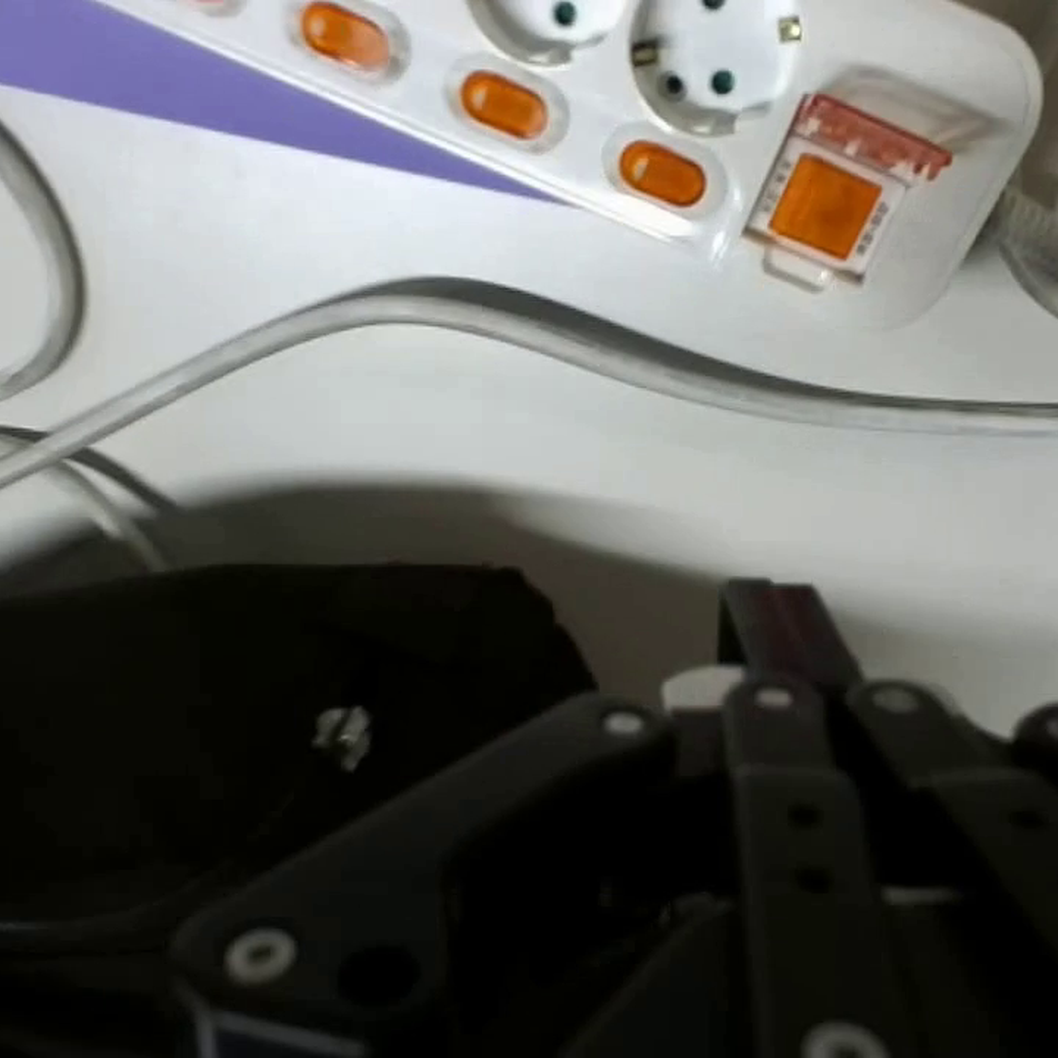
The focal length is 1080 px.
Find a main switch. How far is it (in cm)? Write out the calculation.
Position in the image: (826, 206)
Edges: (782, 191), (863, 228)
Size in pixels = √((863 - 782)² + (228 - 191)²) = 89 px
True size ≈ 2.2 cm
Depth = focal length × true size / size in pixels = 1080 × 2.2 / 89 = 26.7 cm
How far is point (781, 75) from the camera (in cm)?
25.8
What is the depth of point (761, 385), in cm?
32.9
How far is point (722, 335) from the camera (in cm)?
32.4
